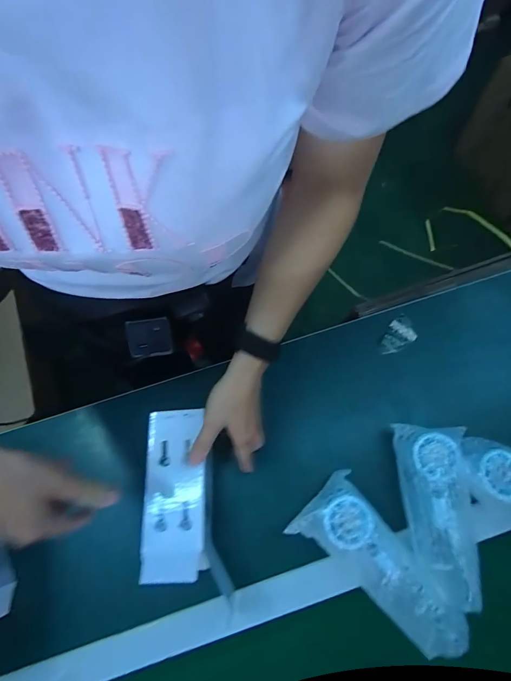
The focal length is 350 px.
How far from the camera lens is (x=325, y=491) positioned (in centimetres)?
42.7

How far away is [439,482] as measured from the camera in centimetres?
41.6

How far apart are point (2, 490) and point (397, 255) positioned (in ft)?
4.36

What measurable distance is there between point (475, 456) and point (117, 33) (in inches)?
20.18

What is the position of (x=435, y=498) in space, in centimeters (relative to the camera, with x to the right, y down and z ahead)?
(21.4, 18.7, 41.1)

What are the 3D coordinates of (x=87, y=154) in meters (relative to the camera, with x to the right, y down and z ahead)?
(-0.079, -0.088, 0.163)

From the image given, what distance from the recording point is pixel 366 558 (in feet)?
1.34

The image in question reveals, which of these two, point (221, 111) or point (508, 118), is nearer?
point (221, 111)

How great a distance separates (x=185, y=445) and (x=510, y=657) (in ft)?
3.73

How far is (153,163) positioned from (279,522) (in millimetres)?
475

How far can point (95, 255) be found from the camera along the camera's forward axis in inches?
7.84

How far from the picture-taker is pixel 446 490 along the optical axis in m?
0.41

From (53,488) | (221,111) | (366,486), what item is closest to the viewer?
(221,111)

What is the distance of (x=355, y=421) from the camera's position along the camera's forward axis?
1.750 ft

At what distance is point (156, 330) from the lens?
410mm

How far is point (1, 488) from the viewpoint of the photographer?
0.27 m

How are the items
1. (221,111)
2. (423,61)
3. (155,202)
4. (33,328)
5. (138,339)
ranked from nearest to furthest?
1. (221,111)
2. (155,202)
3. (423,61)
4. (138,339)
5. (33,328)

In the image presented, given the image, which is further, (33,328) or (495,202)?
(495,202)

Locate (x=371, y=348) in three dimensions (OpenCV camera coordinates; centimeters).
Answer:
(18.7, 1.3, 55.7)

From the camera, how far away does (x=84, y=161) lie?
6.54 inches

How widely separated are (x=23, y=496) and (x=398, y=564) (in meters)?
0.39

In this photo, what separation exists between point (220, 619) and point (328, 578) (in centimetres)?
14.0

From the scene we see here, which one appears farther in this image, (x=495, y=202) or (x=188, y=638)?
(x=495, y=202)
